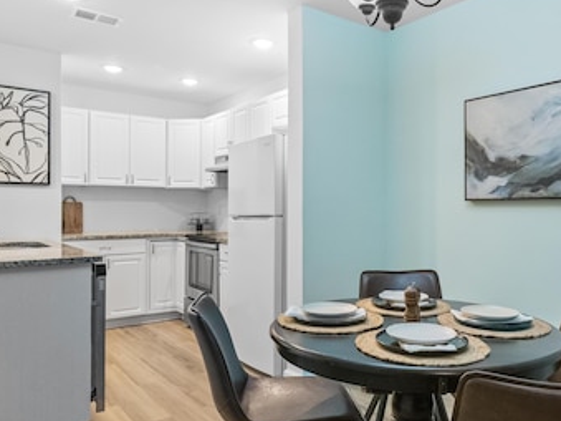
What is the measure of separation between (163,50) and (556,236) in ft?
10.7

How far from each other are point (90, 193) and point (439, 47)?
13.0ft

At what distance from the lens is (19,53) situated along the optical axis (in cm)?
431

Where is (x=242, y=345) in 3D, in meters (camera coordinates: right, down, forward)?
(-0.24, 0.96, 3.84)

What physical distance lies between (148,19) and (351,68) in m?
1.40

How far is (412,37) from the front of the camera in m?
3.35

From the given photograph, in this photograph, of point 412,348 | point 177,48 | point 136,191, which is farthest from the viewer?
point 136,191

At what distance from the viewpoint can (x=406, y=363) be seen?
1309mm

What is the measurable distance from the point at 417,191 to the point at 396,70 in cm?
87

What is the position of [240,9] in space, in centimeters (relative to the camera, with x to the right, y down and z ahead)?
(-24, -129, 332)

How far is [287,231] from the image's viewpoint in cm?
344

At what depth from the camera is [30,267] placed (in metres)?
2.61

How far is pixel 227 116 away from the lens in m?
5.21

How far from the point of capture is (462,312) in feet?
5.81

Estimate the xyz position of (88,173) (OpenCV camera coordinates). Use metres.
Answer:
(-1.80, -0.37, 5.34)

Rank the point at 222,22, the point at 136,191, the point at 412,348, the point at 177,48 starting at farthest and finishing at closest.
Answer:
the point at 136,191, the point at 177,48, the point at 222,22, the point at 412,348

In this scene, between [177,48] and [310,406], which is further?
[177,48]

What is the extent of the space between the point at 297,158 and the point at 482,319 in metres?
1.84

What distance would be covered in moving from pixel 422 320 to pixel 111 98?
479cm

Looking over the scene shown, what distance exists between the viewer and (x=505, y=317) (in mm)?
1644

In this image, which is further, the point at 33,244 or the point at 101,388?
the point at 33,244

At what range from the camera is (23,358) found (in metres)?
2.62

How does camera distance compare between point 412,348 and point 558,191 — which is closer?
point 412,348
